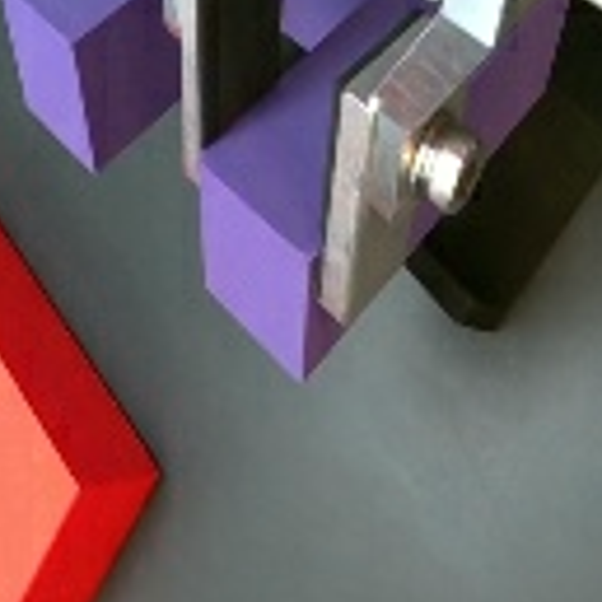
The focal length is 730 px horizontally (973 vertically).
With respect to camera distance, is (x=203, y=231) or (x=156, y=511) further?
(x=156, y=511)

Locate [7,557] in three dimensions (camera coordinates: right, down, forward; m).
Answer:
(-0.112, 0.073, 0.267)

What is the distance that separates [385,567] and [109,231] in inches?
6.31

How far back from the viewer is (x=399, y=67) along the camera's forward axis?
123mm

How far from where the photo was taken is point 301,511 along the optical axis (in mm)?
274

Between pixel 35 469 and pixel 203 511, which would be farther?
pixel 203 511

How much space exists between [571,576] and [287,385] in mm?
110

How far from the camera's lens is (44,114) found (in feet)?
0.659

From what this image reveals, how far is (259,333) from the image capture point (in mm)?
168

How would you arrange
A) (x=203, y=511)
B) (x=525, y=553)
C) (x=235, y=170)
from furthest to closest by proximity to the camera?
(x=203, y=511) > (x=525, y=553) > (x=235, y=170)

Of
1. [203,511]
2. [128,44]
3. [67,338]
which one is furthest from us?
[67,338]

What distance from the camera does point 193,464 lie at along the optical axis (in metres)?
0.296

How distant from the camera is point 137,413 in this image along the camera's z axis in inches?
12.16

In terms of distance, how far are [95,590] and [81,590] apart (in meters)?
0.015

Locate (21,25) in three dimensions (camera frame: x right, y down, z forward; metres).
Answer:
(-0.073, -0.054, 0.189)

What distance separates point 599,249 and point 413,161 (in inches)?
5.43

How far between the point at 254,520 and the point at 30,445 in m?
0.088

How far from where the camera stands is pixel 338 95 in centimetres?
12.5

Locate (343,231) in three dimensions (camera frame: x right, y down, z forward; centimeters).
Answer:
(0.7, -0.9, 13.5)

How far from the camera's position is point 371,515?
26.3cm

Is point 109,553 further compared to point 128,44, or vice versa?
point 109,553

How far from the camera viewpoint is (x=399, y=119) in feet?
0.385

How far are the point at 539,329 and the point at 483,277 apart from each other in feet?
0.071
